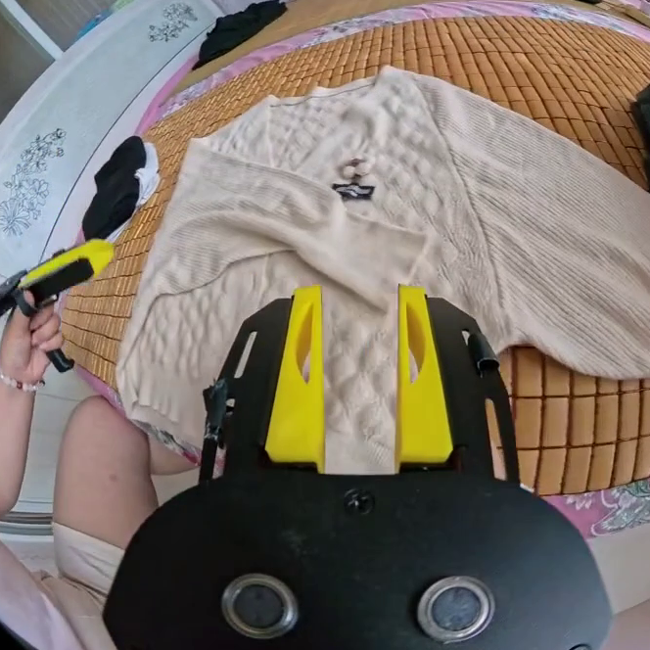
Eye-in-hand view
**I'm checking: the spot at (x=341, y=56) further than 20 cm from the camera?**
yes

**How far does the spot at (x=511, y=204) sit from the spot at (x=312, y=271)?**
20.0 cm

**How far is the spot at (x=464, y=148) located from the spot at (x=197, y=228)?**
36.0 cm

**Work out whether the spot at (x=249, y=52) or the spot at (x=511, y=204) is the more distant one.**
the spot at (x=249, y=52)

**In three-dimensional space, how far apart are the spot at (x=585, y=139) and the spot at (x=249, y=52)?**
100.5 cm

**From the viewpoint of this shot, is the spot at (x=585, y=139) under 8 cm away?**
no

